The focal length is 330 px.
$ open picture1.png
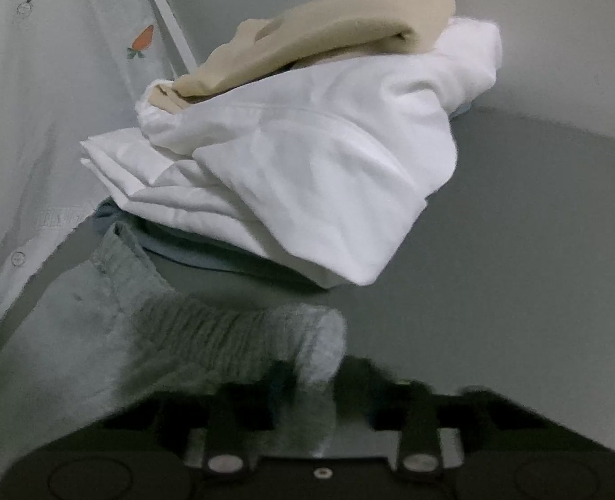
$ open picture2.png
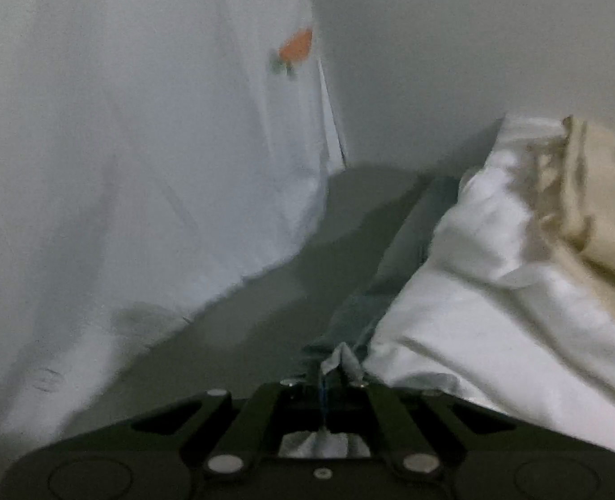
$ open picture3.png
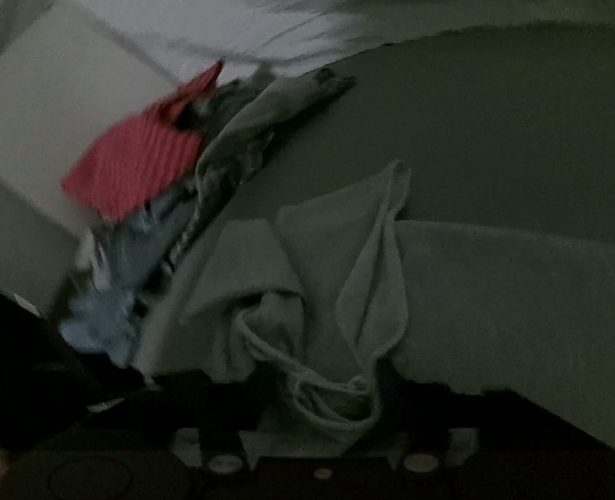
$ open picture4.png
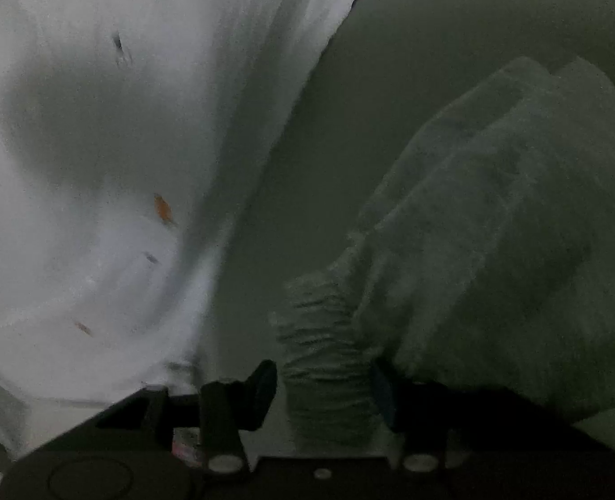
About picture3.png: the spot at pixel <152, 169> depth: 0.392 metres
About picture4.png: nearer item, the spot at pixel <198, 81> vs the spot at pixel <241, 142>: The spot at pixel <198, 81>
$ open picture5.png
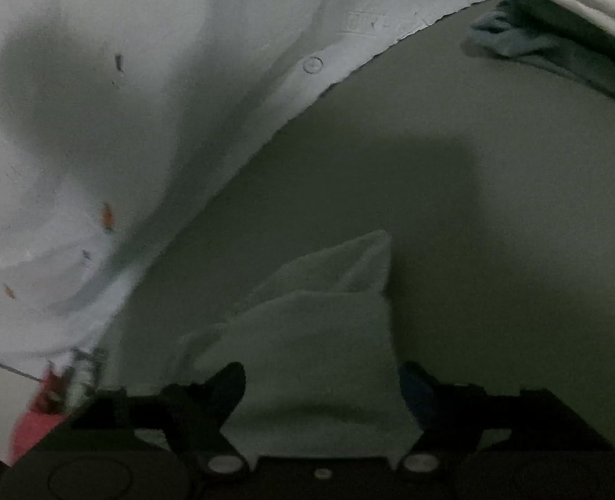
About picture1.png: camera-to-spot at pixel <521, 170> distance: 0.228 metres
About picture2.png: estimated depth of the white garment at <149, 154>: 0.302 metres
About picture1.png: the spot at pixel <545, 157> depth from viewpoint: 0.229 metres
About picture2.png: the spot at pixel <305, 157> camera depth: 0.423 metres
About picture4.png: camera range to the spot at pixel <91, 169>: 0.432 metres
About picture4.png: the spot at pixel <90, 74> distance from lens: 0.327 metres
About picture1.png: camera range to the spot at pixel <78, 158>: 0.484 metres
